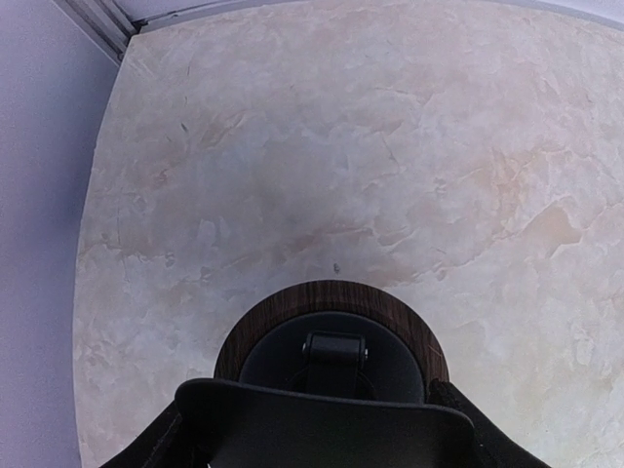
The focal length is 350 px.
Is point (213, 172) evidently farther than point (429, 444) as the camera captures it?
Yes

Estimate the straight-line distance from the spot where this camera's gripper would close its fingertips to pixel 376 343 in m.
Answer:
0.034

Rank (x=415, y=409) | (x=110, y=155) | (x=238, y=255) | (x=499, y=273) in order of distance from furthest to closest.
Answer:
(x=110, y=155) → (x=238, y=255) → (x=499, y=273) → (x=415, y=409)

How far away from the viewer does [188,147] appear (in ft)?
0.731

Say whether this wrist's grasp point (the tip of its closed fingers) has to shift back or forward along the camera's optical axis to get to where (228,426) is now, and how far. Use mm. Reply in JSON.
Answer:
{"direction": "back", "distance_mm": 24}

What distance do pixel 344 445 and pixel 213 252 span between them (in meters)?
0.158

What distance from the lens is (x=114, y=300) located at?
210 millimetres

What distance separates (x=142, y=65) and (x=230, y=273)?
0.202 metres

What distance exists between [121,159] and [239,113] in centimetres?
10.0

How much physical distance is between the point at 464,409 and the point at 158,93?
279mm

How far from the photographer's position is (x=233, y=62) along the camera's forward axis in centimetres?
23.2

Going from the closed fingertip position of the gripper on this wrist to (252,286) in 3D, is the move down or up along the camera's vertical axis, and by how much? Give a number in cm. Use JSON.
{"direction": "up", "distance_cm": 2.1}

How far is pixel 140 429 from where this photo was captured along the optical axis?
19.0 cm

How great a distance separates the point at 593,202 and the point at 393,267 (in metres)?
0.144

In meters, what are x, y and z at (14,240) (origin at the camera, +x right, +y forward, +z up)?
(-0.237, 0.201, -0.004)

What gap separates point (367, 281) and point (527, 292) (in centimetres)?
9.6

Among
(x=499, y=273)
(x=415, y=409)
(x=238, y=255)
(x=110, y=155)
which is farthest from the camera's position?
(x=110, y=155)

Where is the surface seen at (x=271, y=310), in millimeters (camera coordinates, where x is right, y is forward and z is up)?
(-16, 128, -29)

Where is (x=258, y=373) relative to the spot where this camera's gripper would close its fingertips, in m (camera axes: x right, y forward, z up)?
(-0.020, 0.019, 0.002)

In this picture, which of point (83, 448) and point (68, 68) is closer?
point (83, 448)

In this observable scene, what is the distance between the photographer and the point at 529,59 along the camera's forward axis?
19.6cm

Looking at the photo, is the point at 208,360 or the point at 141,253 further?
the point at 141,253

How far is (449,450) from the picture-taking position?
59 millimetres

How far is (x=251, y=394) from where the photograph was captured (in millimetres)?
64

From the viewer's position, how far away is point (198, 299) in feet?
0.656

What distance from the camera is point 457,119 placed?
0.644ft

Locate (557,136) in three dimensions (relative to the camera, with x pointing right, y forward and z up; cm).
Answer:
(16.3, 18.3, 6.5)
